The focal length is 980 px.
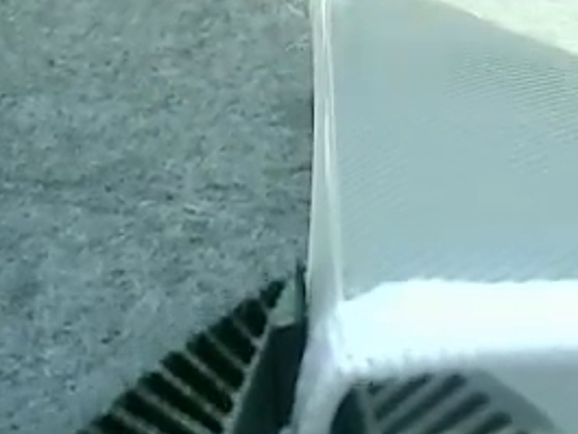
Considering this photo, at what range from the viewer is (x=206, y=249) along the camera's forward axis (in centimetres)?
27.9

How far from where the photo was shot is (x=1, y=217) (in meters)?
0.30

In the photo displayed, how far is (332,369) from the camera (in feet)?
0.36

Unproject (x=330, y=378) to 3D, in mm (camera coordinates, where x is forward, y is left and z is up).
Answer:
(109, -5, -18)

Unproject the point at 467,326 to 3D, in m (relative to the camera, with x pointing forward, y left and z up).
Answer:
(0.103, -0.019, -0.011)

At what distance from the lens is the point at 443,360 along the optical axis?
0.343 feet

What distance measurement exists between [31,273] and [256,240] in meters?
0.06

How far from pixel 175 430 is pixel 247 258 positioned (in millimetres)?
173

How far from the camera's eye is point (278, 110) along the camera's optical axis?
30.3cm

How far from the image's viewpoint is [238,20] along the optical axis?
1.073 ft

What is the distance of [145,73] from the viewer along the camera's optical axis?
0.32 m

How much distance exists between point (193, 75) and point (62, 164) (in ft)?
0.16

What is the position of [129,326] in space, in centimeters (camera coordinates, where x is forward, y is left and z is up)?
(27.0, 4.3, -2.9)

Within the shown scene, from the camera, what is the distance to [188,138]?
302 mm

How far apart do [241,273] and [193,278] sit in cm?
1.3

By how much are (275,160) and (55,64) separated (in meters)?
0.09

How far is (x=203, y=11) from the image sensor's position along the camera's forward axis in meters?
0.33
